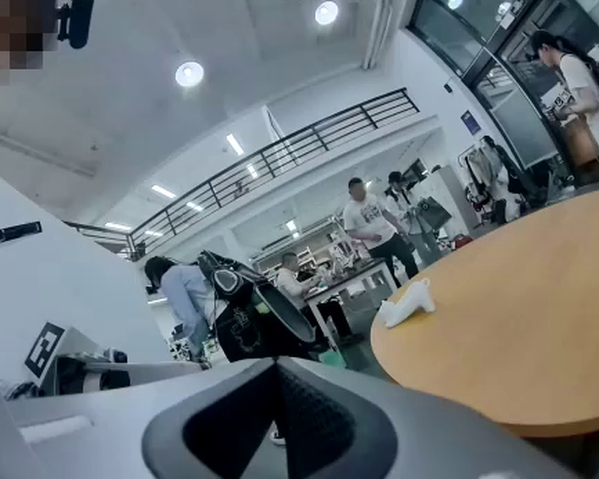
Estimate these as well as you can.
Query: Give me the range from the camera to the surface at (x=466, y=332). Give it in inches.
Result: Approximately 12.5in.
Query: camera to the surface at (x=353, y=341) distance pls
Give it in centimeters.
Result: Depth: 260.7cm.
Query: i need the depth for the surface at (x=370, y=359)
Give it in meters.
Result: I'd estimate 1.960m.
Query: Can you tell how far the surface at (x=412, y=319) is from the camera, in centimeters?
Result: Roughly 52.7cm.
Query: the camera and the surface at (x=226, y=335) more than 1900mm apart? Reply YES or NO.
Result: NO
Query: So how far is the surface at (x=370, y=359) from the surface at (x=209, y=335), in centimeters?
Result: 168.7cm
